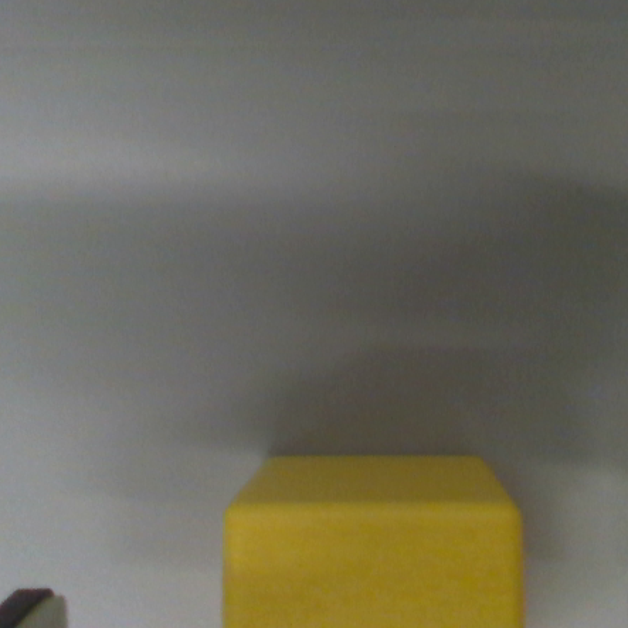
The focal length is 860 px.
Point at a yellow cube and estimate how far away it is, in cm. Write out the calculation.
Position in the image: (339, 542)
Edges: (224, 542), (520, 542)
Size in the image = 520 - 224 = 296 px
True size ~ 4.3 cm
Depth = focal length * true size / size in the image = 860 * 4.3 / 296 = 12.5 cm
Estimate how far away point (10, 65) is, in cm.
16.7
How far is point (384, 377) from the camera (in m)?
0.167
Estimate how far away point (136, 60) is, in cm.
16.6
